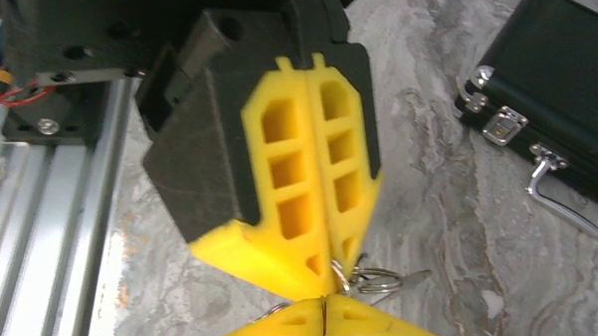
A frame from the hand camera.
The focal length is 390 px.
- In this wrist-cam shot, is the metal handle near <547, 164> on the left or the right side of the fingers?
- right
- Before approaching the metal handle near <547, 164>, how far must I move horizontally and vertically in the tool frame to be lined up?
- right: 0.209 m and down: 0.074 m
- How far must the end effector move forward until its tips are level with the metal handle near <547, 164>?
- around 0.252 m
